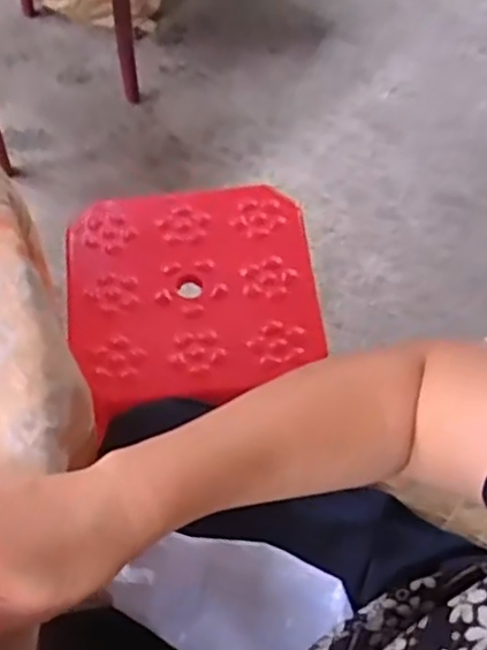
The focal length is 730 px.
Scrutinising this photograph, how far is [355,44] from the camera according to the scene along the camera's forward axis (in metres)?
1.62

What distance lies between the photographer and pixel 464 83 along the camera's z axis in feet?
5.48

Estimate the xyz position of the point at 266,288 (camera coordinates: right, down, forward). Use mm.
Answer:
(21, -34, 805)

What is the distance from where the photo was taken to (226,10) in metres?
1.54

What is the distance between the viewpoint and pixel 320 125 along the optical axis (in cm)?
149.8

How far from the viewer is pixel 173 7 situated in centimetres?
152.1

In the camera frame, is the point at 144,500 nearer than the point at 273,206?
Yes

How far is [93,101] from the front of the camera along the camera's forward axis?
1.48 m

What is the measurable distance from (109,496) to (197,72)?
4.330ft

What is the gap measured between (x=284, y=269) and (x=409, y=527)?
0.34m

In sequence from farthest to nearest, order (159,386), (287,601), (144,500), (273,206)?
1. (273,206)
2. (159,386)
3. (287,601)
4. (144,500)

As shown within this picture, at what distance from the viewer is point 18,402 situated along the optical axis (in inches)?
15.11

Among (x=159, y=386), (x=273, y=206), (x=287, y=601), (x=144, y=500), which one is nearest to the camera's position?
(x=144, y=500)

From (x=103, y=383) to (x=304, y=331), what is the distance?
0.711 ft

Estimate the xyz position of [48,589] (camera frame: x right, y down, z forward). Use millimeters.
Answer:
(-84, 114, 295)

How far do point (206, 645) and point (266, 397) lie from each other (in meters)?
0.25

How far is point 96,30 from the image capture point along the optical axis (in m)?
1.53

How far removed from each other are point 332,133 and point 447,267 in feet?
1.11

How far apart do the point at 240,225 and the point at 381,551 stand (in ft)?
1.43

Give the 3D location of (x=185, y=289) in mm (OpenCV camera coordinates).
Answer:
(-65, -35, 804)

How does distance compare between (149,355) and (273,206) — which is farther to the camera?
(273,206)

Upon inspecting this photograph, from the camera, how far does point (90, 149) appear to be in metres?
1.44
